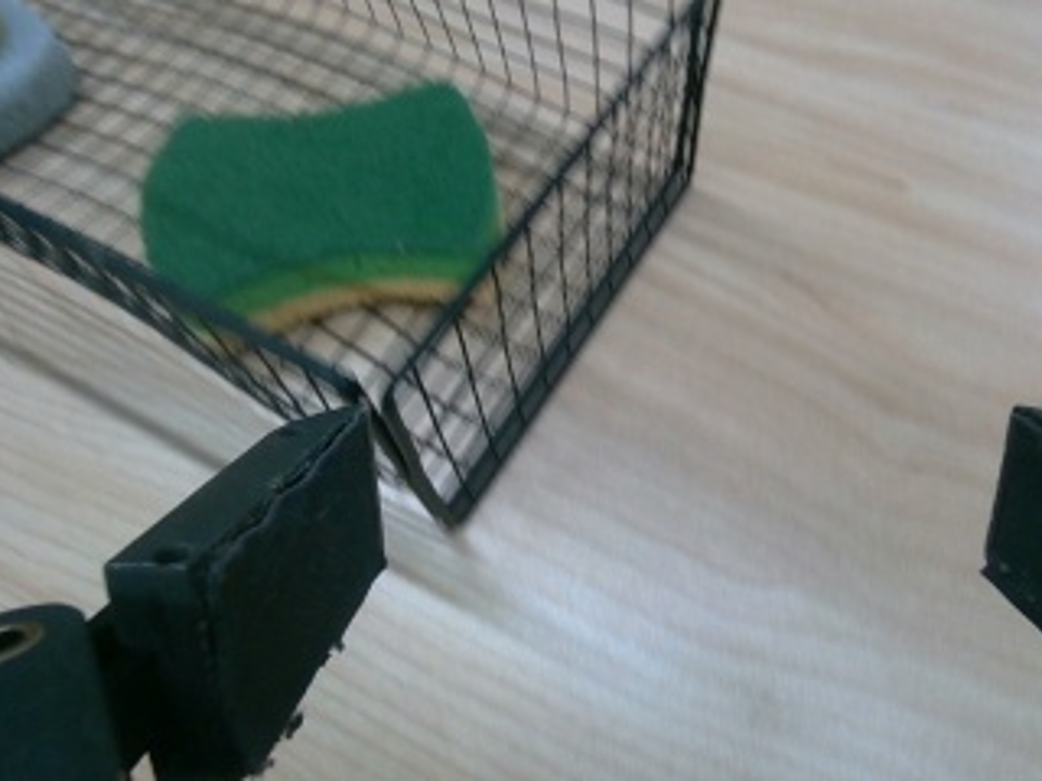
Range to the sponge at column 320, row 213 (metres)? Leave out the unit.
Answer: 0.203
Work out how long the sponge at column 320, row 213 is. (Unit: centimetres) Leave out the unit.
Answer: 9.8
